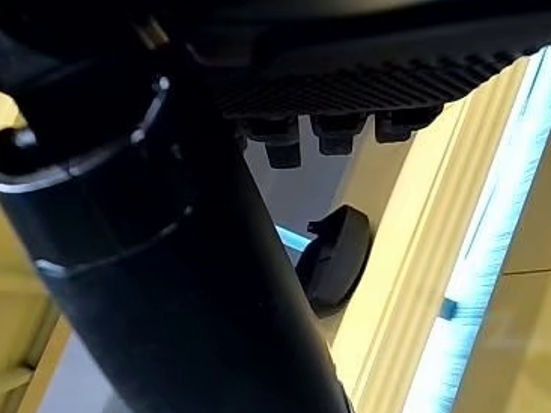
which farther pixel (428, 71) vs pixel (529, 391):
pixel (529, 391)
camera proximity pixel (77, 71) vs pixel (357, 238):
pixel (77, 71)
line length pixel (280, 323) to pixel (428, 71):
0.04m
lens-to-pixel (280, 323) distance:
0.06m
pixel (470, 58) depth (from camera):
0.06m
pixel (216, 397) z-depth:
0.06m
